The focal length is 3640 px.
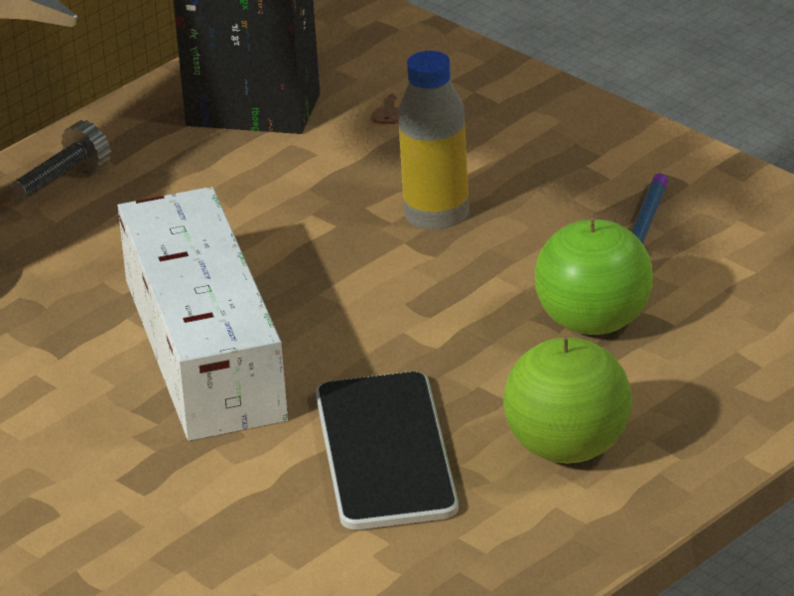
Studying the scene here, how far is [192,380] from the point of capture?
93.55 inches

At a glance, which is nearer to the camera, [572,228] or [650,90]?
[572,228]

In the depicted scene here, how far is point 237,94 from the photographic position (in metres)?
2.706

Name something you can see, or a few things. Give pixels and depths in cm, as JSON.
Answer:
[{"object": "box", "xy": [202, 314], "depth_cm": 240.8}, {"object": "phone", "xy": [386, 451], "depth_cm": 236.8}]

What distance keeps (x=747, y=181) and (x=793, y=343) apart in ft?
0.676

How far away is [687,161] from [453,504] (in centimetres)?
44.6

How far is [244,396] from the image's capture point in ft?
7.855

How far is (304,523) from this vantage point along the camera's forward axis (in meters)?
2.322

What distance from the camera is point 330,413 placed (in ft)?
7.892

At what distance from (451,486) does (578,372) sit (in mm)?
110

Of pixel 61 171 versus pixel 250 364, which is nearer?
pixel 250 364

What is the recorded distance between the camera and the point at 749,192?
2.617 m

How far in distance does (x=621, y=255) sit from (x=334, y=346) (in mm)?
208

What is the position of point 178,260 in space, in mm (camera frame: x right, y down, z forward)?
(-148, -25, 2463)

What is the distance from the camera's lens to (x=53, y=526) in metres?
2.333

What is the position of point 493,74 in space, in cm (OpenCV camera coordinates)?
(7.4, -17.1, 277.3)

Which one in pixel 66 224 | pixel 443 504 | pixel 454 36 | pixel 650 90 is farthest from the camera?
pixel 650 90

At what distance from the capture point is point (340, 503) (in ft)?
7.627
